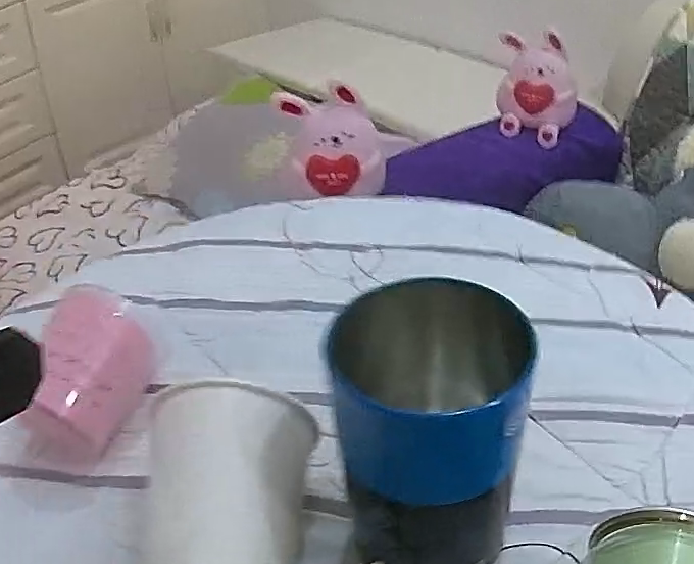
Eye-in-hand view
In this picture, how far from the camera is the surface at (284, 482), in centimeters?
Close to 22 cm.
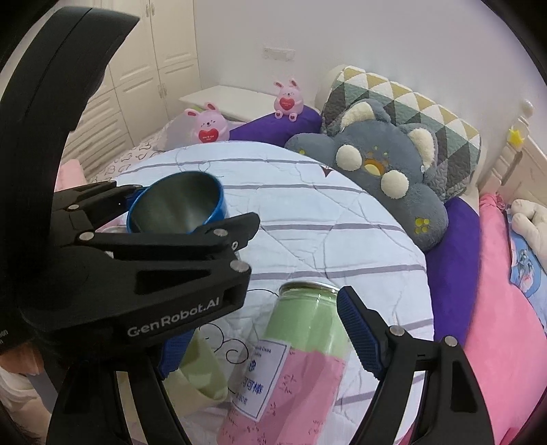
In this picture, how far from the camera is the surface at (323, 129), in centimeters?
Close to 79 cm.
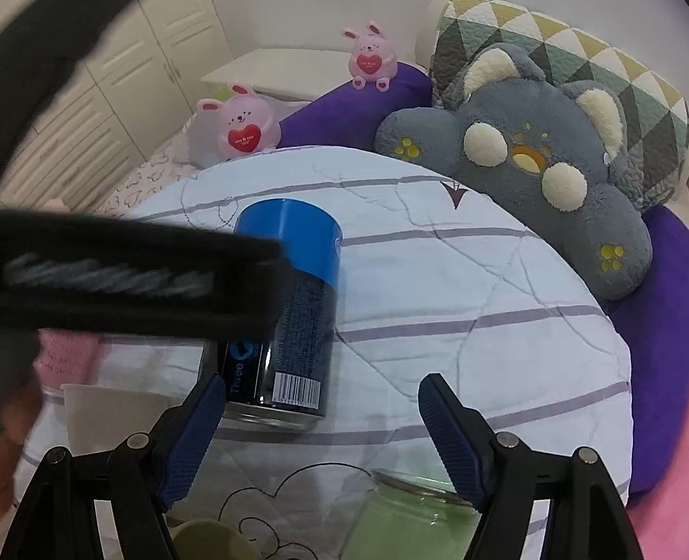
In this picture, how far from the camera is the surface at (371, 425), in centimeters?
Close to 15 cm.
